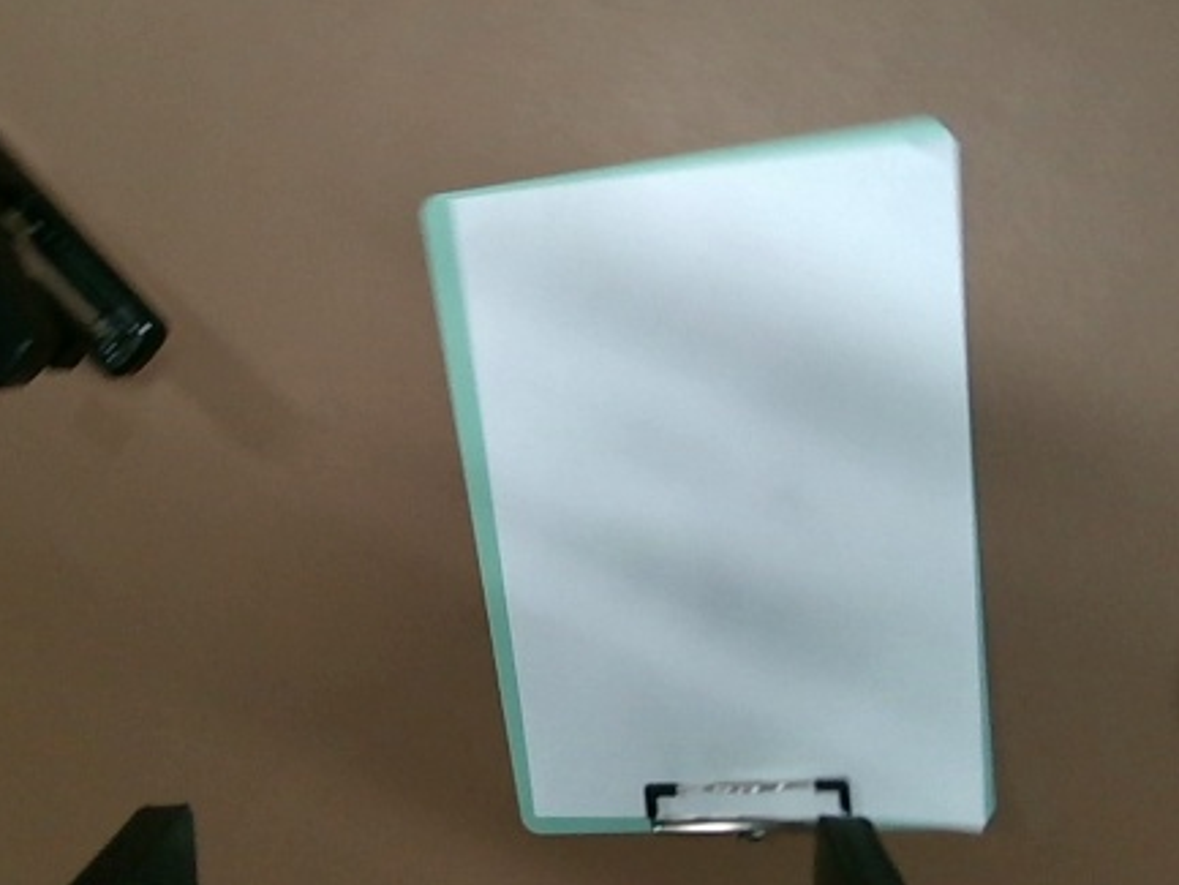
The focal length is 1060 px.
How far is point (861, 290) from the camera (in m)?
0.436
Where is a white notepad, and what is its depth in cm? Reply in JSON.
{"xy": [706, 349], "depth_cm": 45.4}
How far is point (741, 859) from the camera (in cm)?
50.5
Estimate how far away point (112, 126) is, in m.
0.487
